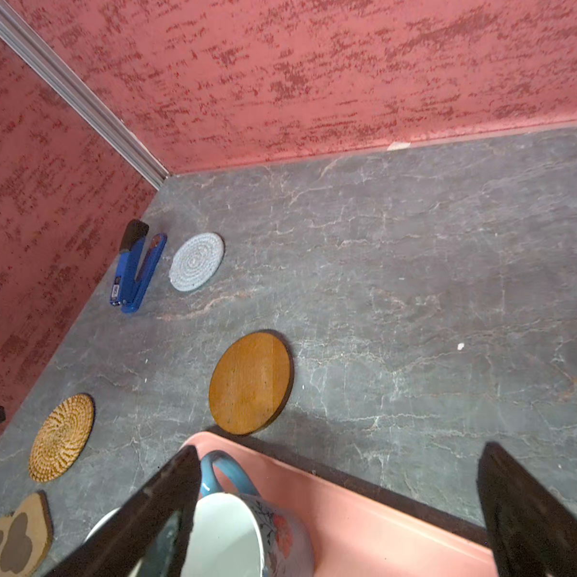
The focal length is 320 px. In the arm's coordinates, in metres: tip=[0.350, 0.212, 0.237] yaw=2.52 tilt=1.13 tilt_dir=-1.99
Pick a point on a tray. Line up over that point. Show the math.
Tray: pixel (367, 539)
Spot straight below the gripper: (439, 504)
Offset right in the picture: about -0.062 m
Offset up in the picture: about -0.022 m
Picture right, in the arm's axes = (cos(yaw), sin(yaw)) = (cos(2.52), sin(2.52)) = (-0.813, 0.582)
Picture up, in the arm's axes = (-sin(yaw), cos(yaw)) = (-0.582, -0.813)
Move = offset right * picture right + offset up * picture up = -0.062 * (-0.813, 0.582) + (-0.022) * (-0.582, -0.813) = (0.063, -0.018) m
Target = tip + move = (0.350, 0.212) + (0.063, -0.018) = (0.413, 0.194) m
Length of the move = sqrt(0.063^2 + (-0.018)^2) = 0.066 m
Lined up to begin with (within 0.02 m)? 0.066 >= 0.02, so no
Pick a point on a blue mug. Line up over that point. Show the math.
Blue mug: pixel (223, 554)
Spot straight below the gripper: (439, 504)
Offset right in the picture: about -0.170 m
Offset up in the picture: about -0.030 m
Picture right, in the arm's axes = (cos(yaw), sin(yaw)) = (cos(2.52), sin(2.52)) = (-0.813, 0.582)
Picture up, in the arm's axes = (-sin(yaw), cos(yaw)) = (-0.582, -0.813)
Move = offset right * picture right + offset up * picture up = -0.170 * (-0.813, 0.582) + (-0.030) * (-0.582, -0.813) = (0.156, -0.075) m
Target = tip + move = (0.350, 0.212) + (0.156, -0.075) = (0.506, 0.137) m
Length of the move = sqrt(0.156^2 + (-0.075)^2) = 0.173 m
Lined up to begin with (within 0.02 m)? 0.173 >= 0.02, so no
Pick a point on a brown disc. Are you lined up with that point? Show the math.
Brown disc: pixel (252, 375)
Spot straight below the gripper: (439, 504)
Offset right in the picture: about -0.188 m
Offset up in the picture: about 0.123 m
Picture right, in the arm's axes = (cos(yaw), sin(yaw)) = (cos(2.52), sin(2.52)) = (-0.813, 0.582)
Picture up, in the arm's axes = (-sin(yaw), cos(yaw)) = (-0.582, -0.813)
Move = offset right * picture right + offset up * picture up = -0.188 * (-0.813, 0.582) + 0.123 * (-0.582, -0.813) = (0.081, -0.209) m
Target = tip + move = (0.350, 0.212) + (0.081, -0.209) = (0.431, 0.003) m
Length of the move = sqrt(0.081^2 + (-0.209)^2) = 0.224 m
Lined up (within 0.02 m)? 0.224 >= 0.02, so no
